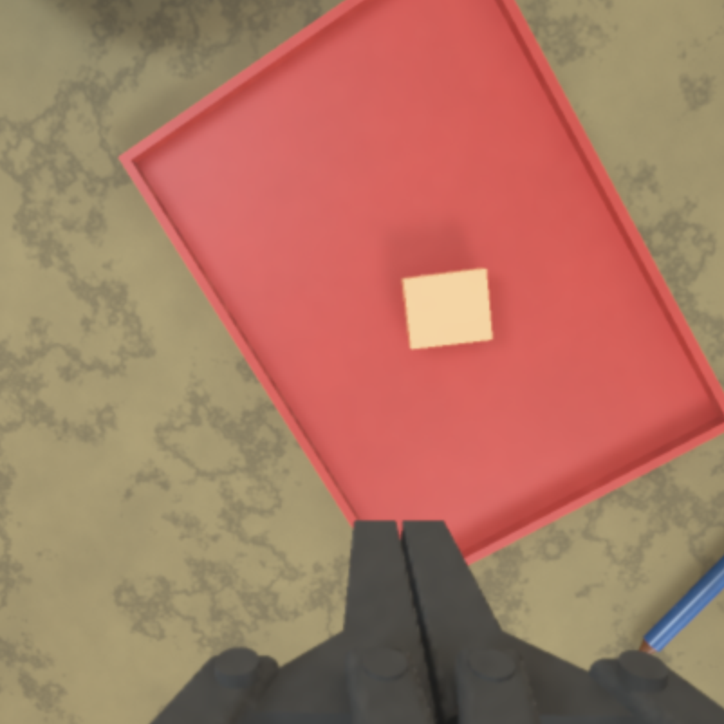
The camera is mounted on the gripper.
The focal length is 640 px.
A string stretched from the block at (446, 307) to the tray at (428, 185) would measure 2.6 in.
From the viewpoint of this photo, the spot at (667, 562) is 14.7 in away.
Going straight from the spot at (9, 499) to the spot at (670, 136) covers 16.5 in.
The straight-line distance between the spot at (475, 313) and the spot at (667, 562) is 7.4 in.
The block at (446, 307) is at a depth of 12.9 in.
